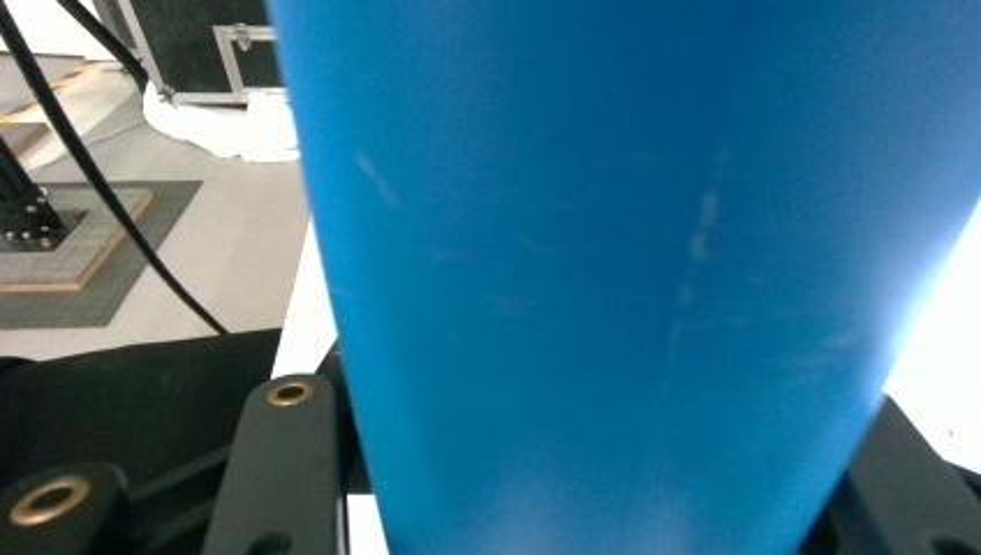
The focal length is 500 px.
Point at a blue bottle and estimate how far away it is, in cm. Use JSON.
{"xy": [644, 190], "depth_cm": 4.0}
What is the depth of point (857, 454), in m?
0.069
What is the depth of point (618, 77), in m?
0.036
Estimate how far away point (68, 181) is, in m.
1.543
